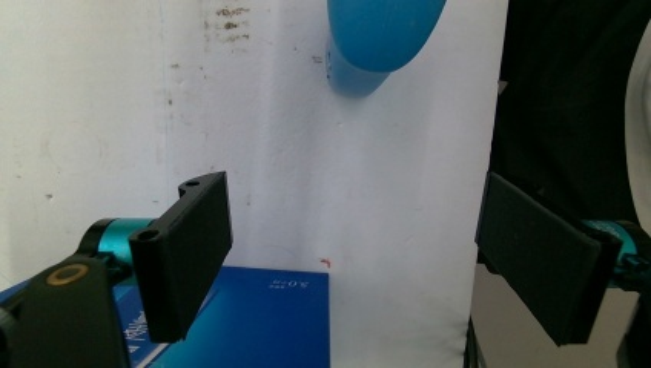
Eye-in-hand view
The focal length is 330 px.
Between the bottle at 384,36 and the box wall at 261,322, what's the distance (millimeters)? 203mm
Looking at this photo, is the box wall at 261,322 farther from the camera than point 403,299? no
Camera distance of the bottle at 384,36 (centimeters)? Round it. 14cm
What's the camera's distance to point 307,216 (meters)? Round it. 0.32m
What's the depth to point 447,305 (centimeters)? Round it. 33cm
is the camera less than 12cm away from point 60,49 no
